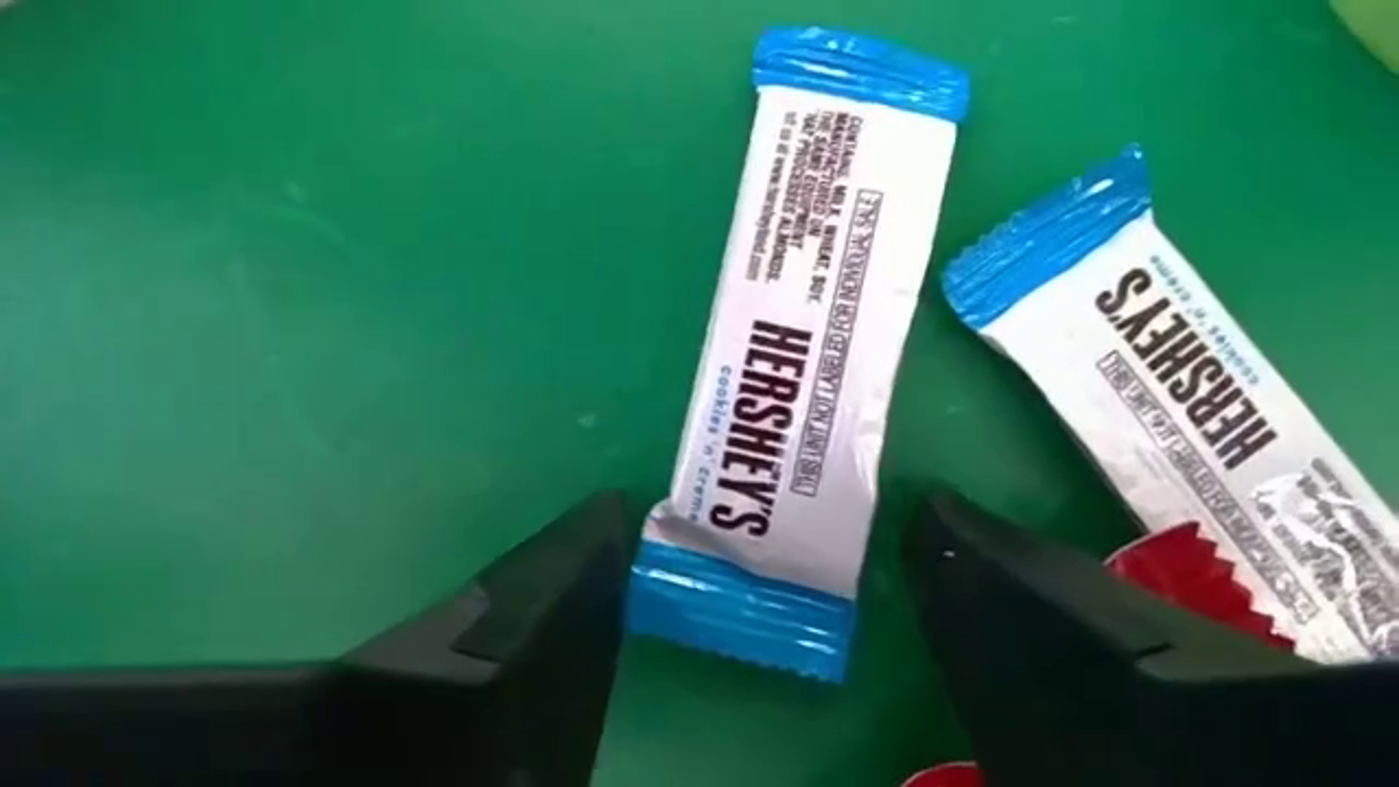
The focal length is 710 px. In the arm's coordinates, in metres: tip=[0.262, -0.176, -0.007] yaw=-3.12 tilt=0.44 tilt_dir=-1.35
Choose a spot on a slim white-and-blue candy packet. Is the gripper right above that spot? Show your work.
Slim white-and-blue candy packet: at (750, 558)
Where the gripper would land: (781, 517)
Offset right in the picture ≈ -0.004 m
Offset up in the picture ≈ -0.006 m
Picture right, in the arm's axes = (cos(yaw), sin(yaw)) = (cos(-3.12), sin(-3.12)) = (-1.000, -0.022)
Picture up, in the arm's axes = (-sin(yaw), cos(yaw)) = (0.022, -1.000)
Move = offset right × picture right + offset up × picture up = -0.004 × (-1.000, -0.022) + (-0.006) × (0.022, -1.000) = (0.004, 0.006) m
Target = tip + move = (0.262, -0.176) + (0.004, 0.006) = (0.266, -0.170) m
Length of the move = √(0.004² + 0.006²) = 0.007 m
Lined up (within 0.02 m)? 0.007 < 0.02, so yes
